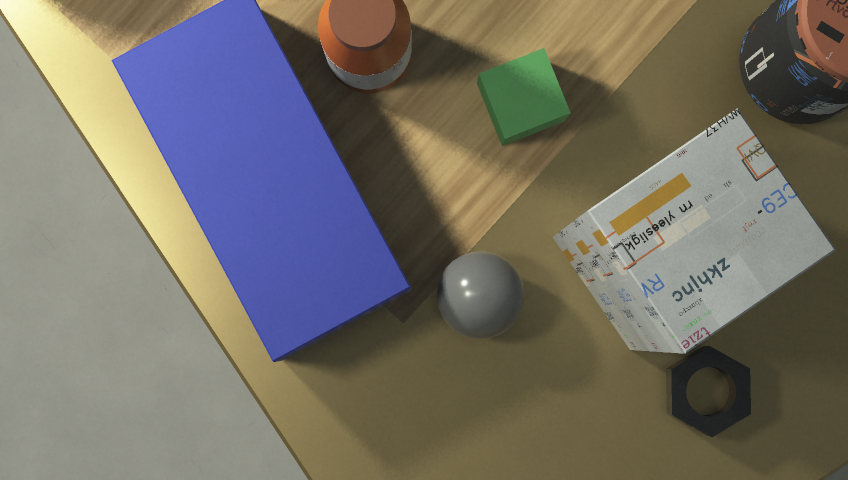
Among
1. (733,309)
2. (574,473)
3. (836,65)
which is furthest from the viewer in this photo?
(574,473)

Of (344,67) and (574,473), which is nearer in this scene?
(344,67)

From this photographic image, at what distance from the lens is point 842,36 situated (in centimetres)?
77.3

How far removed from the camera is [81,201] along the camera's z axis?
1.642 metres

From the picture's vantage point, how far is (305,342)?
2.798 ft

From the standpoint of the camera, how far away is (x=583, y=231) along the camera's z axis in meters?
0.776

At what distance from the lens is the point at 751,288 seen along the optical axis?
71.9cm

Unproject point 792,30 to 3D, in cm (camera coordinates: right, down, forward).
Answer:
(16.0, -9.1, 79.2)

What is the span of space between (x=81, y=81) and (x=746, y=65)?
33.1 centimetres

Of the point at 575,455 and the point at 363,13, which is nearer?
the point at 363,13

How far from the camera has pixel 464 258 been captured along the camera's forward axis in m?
0.883

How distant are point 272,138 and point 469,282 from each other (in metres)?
0.116

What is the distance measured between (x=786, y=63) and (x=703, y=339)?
6.34 inches

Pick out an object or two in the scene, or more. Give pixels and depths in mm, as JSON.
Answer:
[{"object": "ball", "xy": [480, 295], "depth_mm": 869}, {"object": "cube", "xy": [523, 96], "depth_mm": 883}]

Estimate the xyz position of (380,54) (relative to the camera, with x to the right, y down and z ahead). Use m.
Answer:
(-0.020, -0.085, 0.833)

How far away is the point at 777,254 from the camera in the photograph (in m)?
0.720

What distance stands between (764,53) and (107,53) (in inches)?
12.80

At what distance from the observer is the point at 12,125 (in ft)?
5.400
